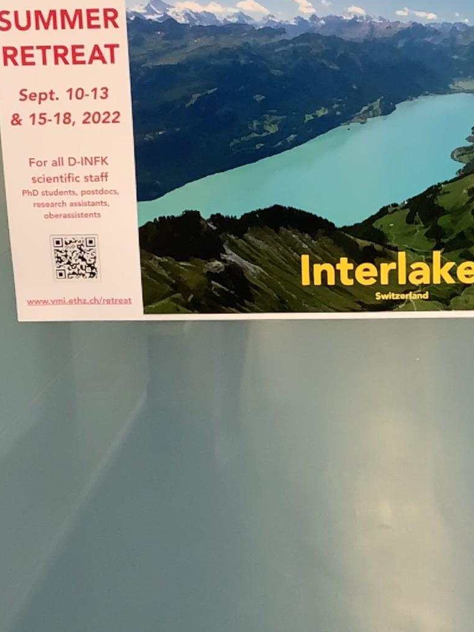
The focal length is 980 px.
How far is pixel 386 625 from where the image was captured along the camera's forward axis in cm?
292

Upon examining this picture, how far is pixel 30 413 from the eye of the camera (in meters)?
3.13

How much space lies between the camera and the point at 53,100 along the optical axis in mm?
794

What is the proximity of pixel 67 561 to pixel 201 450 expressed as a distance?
983 millimetres

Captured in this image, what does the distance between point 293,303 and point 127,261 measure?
14 cm

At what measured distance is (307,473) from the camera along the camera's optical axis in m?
3.98

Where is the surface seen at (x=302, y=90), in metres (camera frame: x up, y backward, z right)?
(0.18, -0.77, 0.05)

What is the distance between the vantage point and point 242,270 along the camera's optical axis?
2.67ft

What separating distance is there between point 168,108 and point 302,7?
134mm

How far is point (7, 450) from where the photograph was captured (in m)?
2.99

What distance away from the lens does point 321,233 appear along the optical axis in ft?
2.62

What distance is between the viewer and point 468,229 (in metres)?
0.79

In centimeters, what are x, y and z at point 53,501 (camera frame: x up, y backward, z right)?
(-61, -338, -61)

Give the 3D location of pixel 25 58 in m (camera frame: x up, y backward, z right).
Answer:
(0.21, -0.79, -0.17)

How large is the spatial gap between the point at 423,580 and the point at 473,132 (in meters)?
2.62

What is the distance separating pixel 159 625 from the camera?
2985mm
